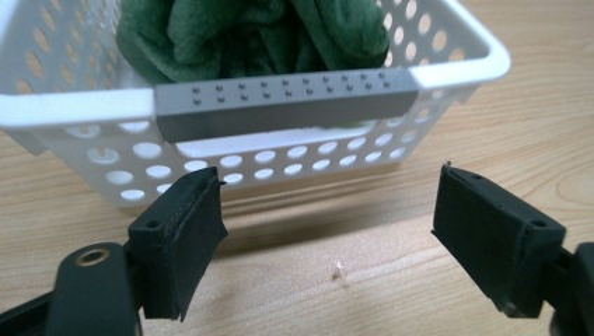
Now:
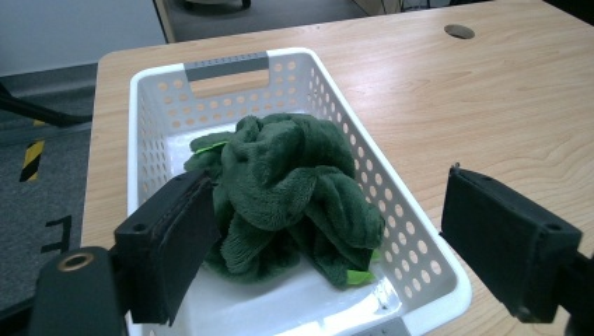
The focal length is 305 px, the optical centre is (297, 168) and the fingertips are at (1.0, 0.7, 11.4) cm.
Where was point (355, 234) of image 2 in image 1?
[349, 28]
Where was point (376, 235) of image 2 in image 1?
[378, 30]
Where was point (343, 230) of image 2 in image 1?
[335, 22]
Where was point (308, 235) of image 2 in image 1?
[290, 48]
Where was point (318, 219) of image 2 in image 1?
[303, 3]
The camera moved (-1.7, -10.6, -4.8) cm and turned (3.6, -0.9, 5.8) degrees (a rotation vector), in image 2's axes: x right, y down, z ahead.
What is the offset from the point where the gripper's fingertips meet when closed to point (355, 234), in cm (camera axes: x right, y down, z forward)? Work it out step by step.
In image 1: (349, 28)
Lens distortion: small
Corrected for the turn = (349, 28) rotated by (-3.6, 0.9, -5.8) degrees = (339, 46)
Disparity in y = 46 - 234 = -188 px
Pixels from centre = 46 - 168 = -122 px
Depth = (focal length * move down - pixels from centre * move ahead) / disparity = (305 * (-10.6) - (-122) * (-4.8)) / (-188) = (-3233 - 585.6) / (-188) = -3818.6 / (-188) = 20.3 cm
Right of the camera = (x - centre x) * depth / focal length = (355 - 297) * 20.3 / 305 = 3.9 cm
Down from the camera = (y - centre y) * depth / focal length = (234 - 168) * 20.3 / 305 = 4.4 cm
From the fingertips = (right, down, depth) - fingertips = (3.9, 4.4, 20.3) - (1.0, 0.7, 11.4) = (2.9, 3.7, 8.9) cm
Between the fingers? no
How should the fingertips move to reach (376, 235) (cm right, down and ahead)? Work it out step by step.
In image 1: (378, 30)
Lens distortion: small
Corrected for the turn = (378, 30) rotated by (-3.6, 0.9, -5.8) degrees = (368, 45)
Disparity in y = 45 - 235 = -190 px
Pixels from centre = 45 - 168 = -123 px
Depth = (focal length * move down - pixels from centre * move ahead) / disparity = (305 * (-10.6) - (-123) * (-4.8)) / (-190) = (-3233 - 590.4) / (-190) = -3823.4 / (-190) = 20.1 cm
Right of the camera = (x - centre x) * depth / focal length = (376 - 297) * 20.1 / 305 = 5.2 cm
Down from the camera = (y - centre y) * depth / focal length = (235 - 168) * 20.1 / 305 = 4.4 cm
From the fingertips = (right, down, depth) - fingertips = (5.2, 4.4, 20.1) - (1.0, 0.7, 11.4) = (4.2, 3.7, 8.7) cm
Between the fingers? no
